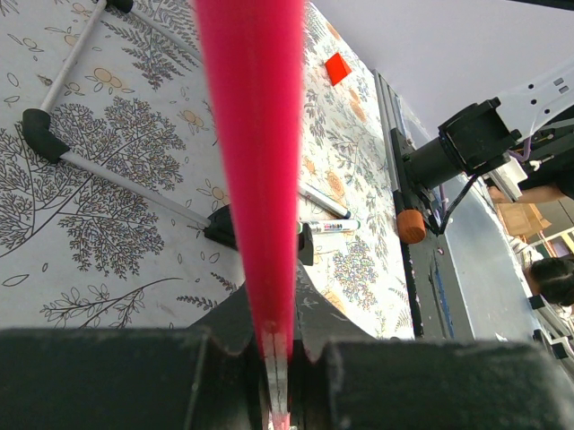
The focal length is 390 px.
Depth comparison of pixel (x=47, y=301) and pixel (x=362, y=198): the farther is pixel (x=362, y=198).
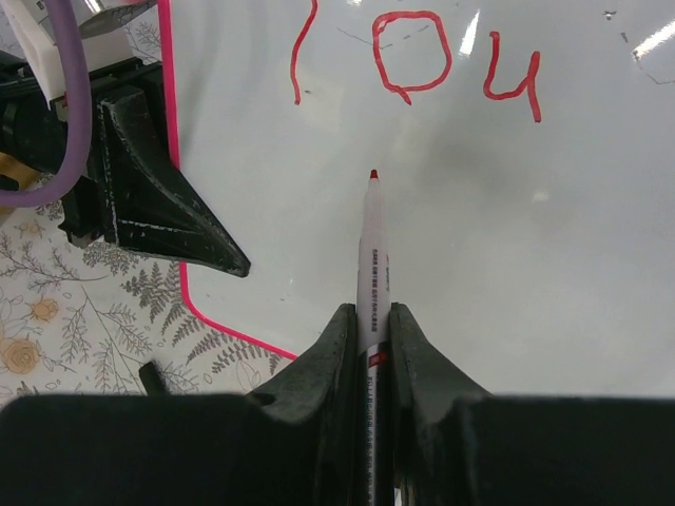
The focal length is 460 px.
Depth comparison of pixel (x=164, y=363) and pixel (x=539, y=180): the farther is pixel (x=164, y=363).
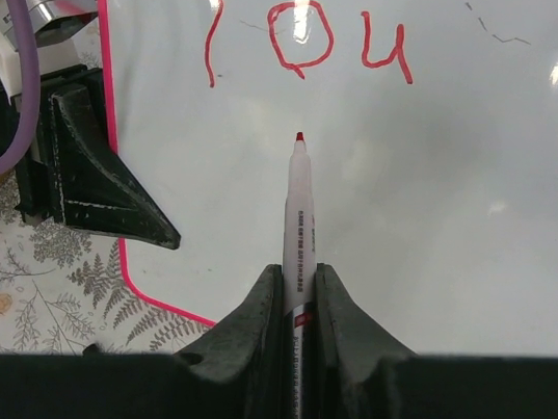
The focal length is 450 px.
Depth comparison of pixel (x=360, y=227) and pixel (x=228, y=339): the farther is pixel (x=360, y=227).
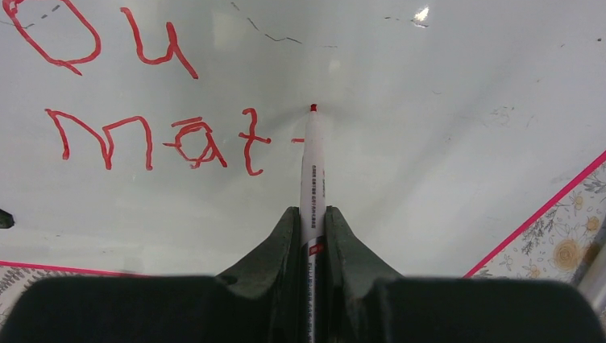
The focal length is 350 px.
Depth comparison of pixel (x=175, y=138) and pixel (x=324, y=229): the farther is pixel (x=175, y=138).
